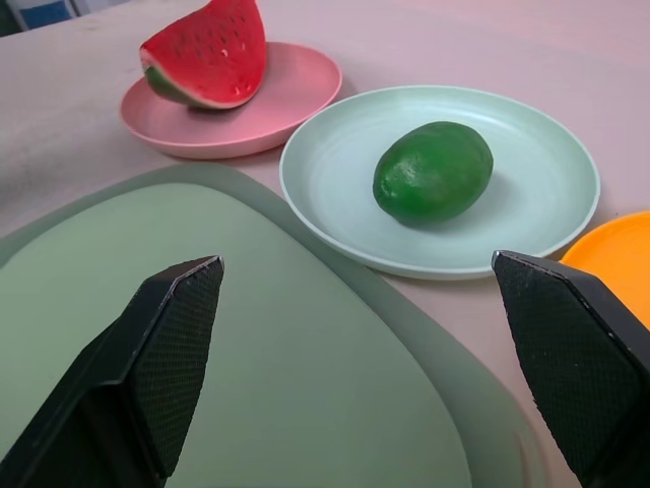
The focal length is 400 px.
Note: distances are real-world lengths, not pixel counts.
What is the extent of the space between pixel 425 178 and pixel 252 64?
229 millimetres

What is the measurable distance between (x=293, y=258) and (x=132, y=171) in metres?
0.165

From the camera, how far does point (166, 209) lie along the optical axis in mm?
271

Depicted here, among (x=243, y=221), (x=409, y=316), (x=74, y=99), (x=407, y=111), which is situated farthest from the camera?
(x=74, y=99)

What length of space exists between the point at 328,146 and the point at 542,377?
0.240 metres

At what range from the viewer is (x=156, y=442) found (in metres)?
0.064

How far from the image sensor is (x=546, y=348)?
0.078 metres

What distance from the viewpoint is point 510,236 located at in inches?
8.96

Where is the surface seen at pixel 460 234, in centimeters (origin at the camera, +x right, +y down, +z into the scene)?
(8.3, -0.6, 23.4)

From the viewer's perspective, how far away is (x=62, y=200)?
0.963 feet

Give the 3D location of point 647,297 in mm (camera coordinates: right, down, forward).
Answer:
(152, 25, 183)

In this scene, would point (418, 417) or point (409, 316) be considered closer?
point (418, 417)

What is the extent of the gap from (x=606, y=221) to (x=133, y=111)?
366mm

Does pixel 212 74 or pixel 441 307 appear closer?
pixel 441 307

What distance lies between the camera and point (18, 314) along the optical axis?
220 millimetres

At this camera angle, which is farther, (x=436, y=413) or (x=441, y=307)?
(x=441, y=307)

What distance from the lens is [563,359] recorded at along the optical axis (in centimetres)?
7.3

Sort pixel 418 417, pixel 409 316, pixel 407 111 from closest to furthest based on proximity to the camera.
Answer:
pixel 418 417 < pixel 409 316 < pixel 407 111

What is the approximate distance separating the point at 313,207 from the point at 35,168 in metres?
0.249

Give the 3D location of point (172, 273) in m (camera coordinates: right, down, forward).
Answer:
(-0.030, 0.006, 0.081)

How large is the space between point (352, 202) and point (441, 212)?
6.4cm

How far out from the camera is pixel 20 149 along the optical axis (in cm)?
35.2

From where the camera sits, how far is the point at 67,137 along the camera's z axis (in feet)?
1.174
